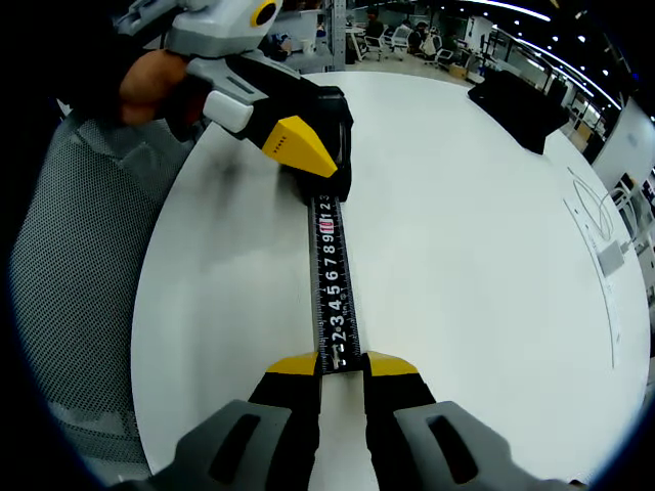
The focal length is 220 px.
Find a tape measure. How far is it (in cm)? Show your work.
Pixel: (335, 319)
Endpoints: (313, 286), (350, 281)
Size in the image = √((350 − 313)² + (286 − 281)²) = 37 px
Real size ≈ 2.3 cm
Distance from the camera = focal length × real size ÷ size in the image = 220 × 2.3 ÷ 37 = 13.7 cm
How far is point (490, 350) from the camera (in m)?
0.119
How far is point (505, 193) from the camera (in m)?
0.193
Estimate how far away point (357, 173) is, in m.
0.202
